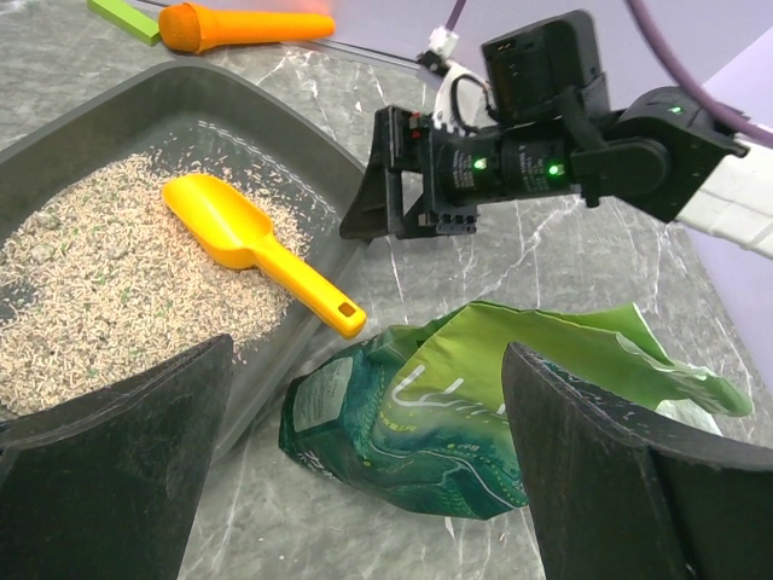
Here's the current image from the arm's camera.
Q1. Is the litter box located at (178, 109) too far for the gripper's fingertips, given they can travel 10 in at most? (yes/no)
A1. Yes.

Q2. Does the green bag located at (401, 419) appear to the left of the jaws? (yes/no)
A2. No.

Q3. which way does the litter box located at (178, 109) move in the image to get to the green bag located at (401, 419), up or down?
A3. down

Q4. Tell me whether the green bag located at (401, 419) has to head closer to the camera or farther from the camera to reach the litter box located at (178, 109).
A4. farther

